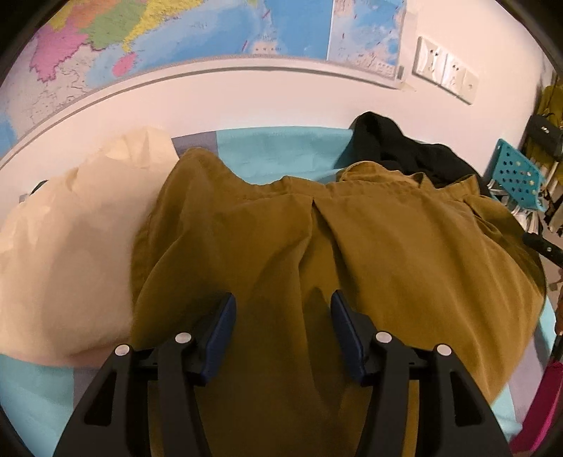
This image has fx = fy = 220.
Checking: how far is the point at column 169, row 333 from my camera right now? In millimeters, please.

Approx. 89 mm

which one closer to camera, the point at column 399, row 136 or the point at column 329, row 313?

The point at column 329, row 313

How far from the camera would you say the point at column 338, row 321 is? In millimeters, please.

Approx. 99 mm

